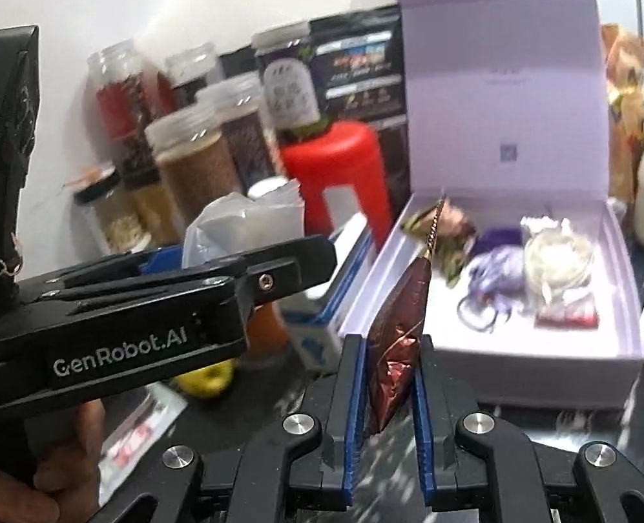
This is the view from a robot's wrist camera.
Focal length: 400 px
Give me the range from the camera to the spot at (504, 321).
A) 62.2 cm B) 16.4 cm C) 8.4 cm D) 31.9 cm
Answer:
D
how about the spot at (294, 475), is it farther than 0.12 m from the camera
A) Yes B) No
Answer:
B
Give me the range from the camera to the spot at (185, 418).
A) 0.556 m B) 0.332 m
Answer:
B
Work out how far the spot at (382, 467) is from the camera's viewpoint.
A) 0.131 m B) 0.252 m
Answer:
B
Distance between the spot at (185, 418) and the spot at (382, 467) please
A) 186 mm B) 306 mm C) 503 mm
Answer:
A
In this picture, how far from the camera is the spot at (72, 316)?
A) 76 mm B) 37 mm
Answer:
A
